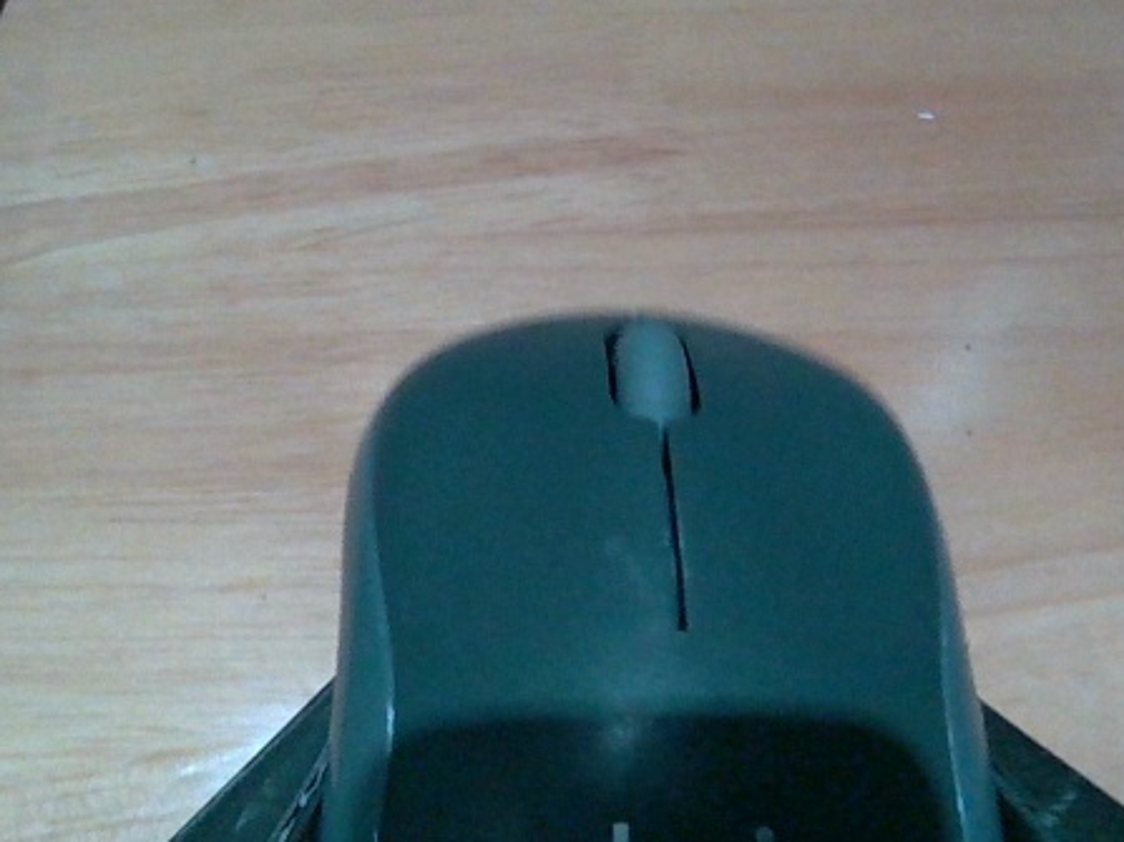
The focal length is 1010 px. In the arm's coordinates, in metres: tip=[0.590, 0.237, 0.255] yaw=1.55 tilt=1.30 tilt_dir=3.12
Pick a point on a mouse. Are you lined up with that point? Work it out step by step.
Mouse: pixel (662, 694)
Where the gripper would land if lowered vertically: (627, 701)
Error right in the picture ≈ 0.000 m
Error up in the picture ≈ -0.014 m
Picture right, in the arm's axes = (cos(yaw), sin(yaw)) = (cos(1.55), sin(1.55)) = (0.021, 1.000)
Picture up, in the arm's axes = (-sin(yaw), cos(yaw)) = (-1.000, 0.021)
Move = error right * picture right + error up * picture up = 0.000 * (0.021, 1.000) + (-0.014) * (-1.000, 0.021) = (0.014, 0.000) m
Target = tip + move = (0.590, 0.237) + (0.014, 0.000) = (0.604, 0.237) m
Distance to move = sqrt(0.014^2 + 0.000^2) = 0.014 m
Lined up (within 0.02 m)? 0.014 < 0.02, so yes
